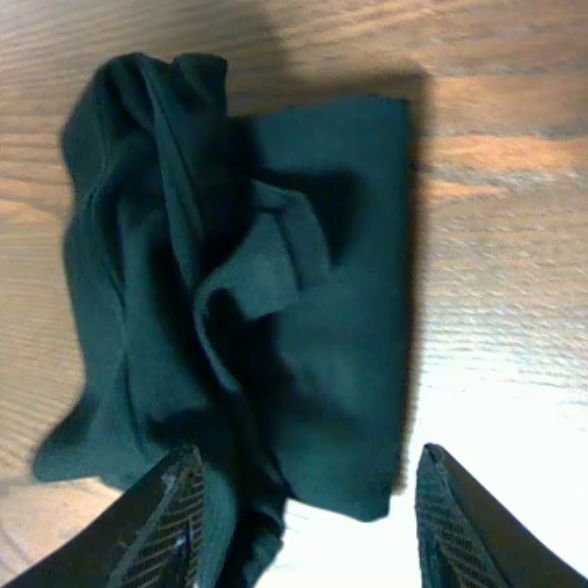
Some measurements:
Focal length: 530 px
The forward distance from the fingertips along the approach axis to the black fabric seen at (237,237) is 13.9 cm.
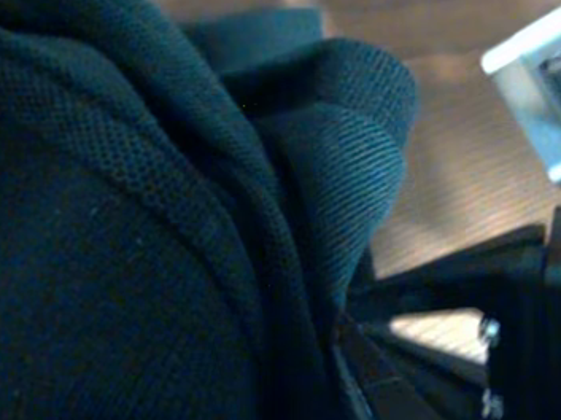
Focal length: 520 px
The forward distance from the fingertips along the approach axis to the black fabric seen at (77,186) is 2.0 cm.
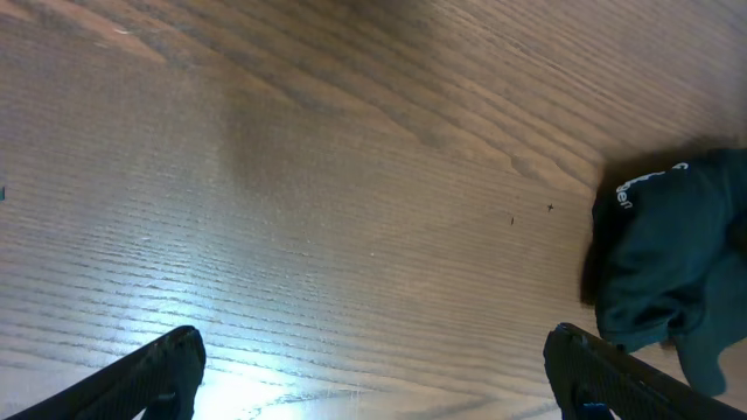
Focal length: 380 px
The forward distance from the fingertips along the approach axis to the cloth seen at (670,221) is 19.4 cm.
